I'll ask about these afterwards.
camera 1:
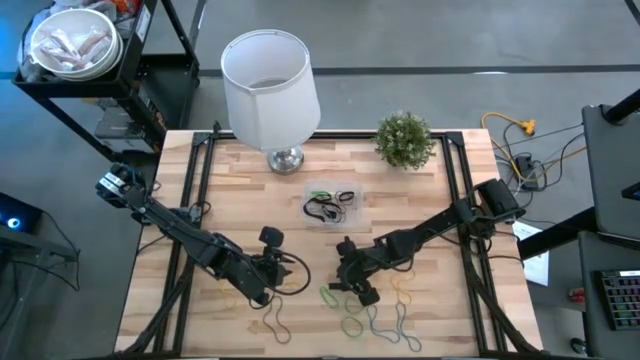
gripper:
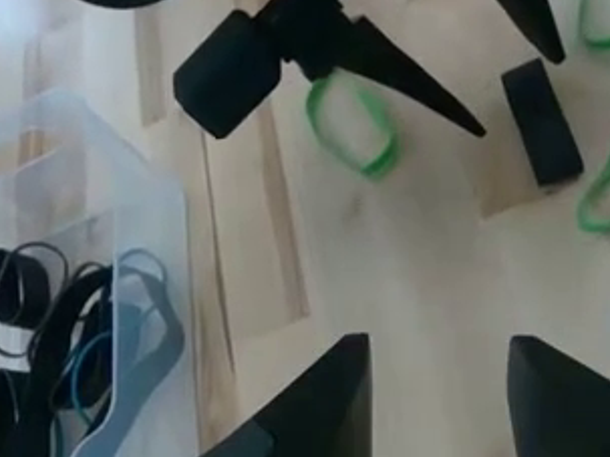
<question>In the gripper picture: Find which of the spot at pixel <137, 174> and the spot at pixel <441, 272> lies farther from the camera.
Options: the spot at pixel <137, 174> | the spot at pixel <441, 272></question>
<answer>the spot at pixel <137, 174></answer>
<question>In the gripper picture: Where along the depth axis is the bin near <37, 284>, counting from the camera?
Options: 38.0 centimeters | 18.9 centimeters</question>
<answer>38.0 centimeters</answer>
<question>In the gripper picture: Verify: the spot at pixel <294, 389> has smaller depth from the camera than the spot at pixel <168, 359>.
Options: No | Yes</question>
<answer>Yes</answer>
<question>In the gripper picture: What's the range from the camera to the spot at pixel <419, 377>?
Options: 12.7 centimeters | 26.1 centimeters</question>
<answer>26.1 centimeters</answer>
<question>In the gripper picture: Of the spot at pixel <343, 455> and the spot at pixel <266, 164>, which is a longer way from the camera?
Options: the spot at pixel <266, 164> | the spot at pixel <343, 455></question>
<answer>the spot at pixel <266, 164></answer>
